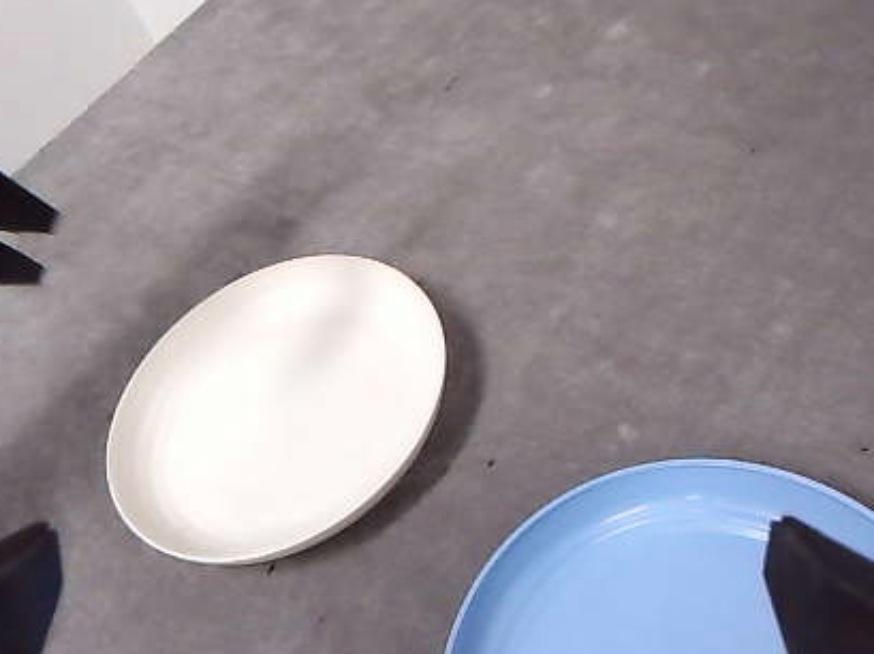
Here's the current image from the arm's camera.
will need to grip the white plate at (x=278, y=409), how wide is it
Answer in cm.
That'd be about 19.9 cm.
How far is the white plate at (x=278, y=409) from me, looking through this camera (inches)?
21.5 in or so.
